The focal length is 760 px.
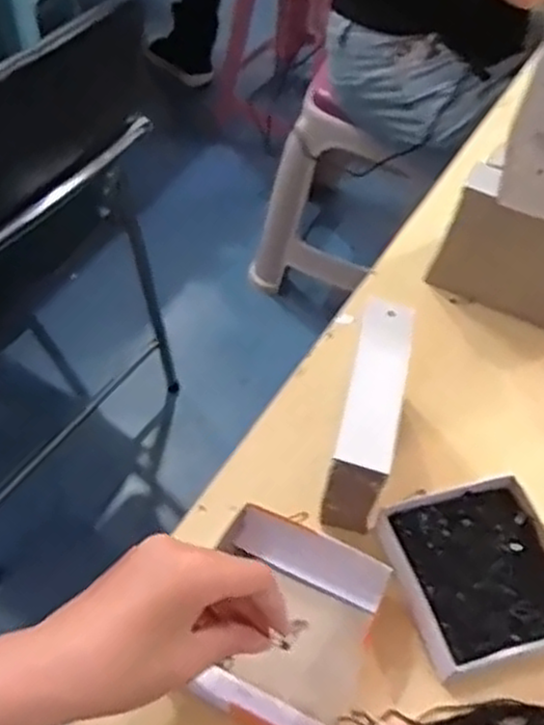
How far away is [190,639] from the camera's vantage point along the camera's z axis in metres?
0.36

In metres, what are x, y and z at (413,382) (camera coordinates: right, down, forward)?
(0.105, 0.015, 0.570)

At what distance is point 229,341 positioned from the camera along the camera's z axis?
1581 millimetres

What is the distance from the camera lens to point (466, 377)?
0.58 meters

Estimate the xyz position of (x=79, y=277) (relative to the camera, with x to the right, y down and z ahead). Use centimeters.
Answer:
(-40.0, -17.6, 156.0)

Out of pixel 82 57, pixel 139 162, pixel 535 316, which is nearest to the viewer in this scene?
pixel 535 316

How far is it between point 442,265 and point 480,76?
1.813 feet

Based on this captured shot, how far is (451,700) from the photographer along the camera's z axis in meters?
0.44

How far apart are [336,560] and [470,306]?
260 mm

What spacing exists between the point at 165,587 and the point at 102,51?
56.2 centimetres

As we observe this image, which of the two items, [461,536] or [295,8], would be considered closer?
[461,536]

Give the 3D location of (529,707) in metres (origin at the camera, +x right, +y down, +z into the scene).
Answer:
(0.146, 0.195, 0.438)

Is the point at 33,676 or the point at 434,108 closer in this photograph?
the point at 33,676

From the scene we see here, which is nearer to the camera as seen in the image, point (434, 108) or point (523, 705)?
point (523, 705)

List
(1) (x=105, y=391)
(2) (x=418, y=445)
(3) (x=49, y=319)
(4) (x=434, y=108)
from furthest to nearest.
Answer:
(3) (x=49, y=319)
(1) (x=105, y=391)
(4) (x=434, y=108)
(2) (x=418, y=445)

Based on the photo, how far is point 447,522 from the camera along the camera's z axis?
485 millimetres

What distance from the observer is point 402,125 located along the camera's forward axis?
3.663 ft

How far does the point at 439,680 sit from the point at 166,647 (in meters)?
0.18

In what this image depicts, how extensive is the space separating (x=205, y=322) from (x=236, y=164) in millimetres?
502

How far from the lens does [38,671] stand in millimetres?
334

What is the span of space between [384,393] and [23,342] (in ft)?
3.88

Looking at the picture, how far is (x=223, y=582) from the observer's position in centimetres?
36.1

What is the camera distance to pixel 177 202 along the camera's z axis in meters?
1.73
